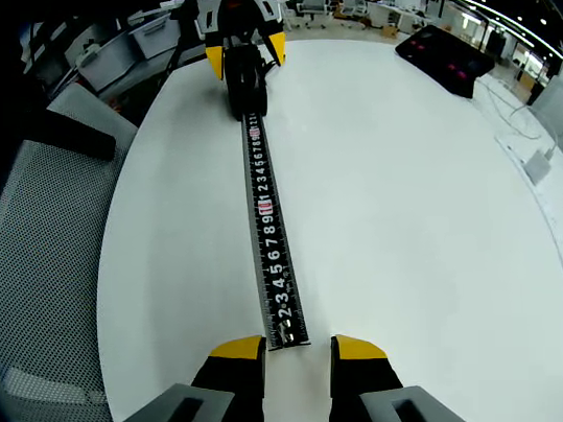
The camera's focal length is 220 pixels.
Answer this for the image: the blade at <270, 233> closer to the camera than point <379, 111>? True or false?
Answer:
true
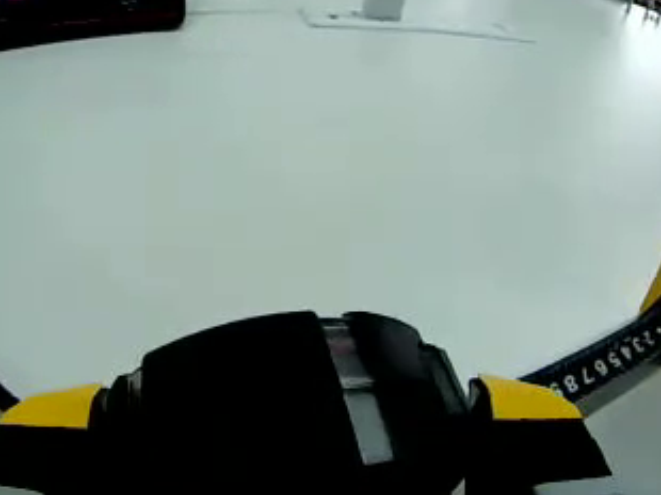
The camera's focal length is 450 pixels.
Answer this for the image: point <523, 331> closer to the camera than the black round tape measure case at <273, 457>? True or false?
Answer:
false
